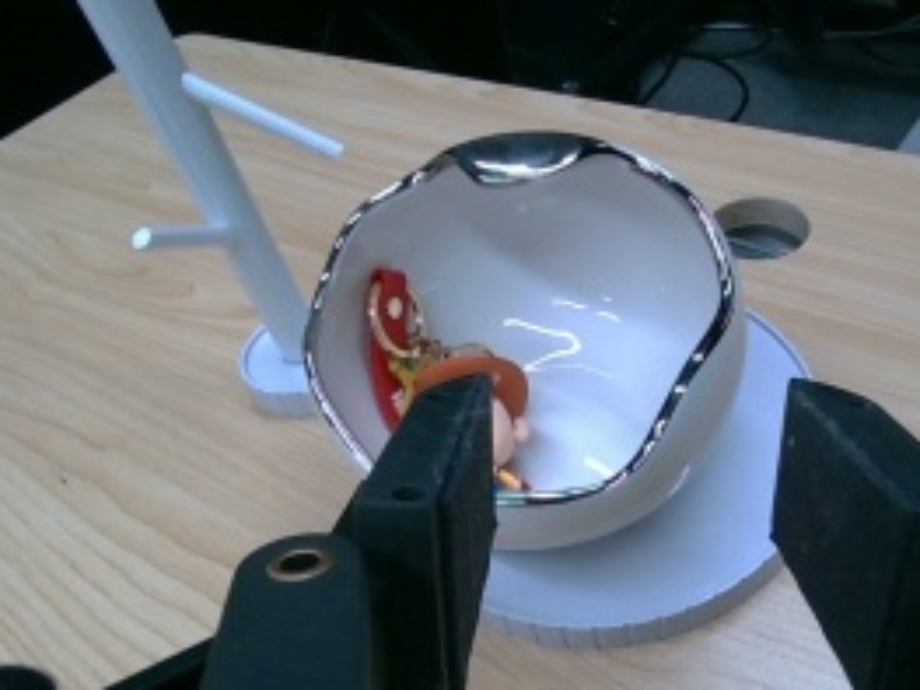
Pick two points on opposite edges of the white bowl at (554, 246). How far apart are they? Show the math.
Physical size: about 13.4 cm
Edge pixels: (350, 221), (712, 435)
Size in the image = sqrt((712 - 350)^2 + (435 - 221)^2) = 421 px
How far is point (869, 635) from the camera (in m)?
0.080
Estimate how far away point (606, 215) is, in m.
0.264
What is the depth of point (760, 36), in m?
1.777
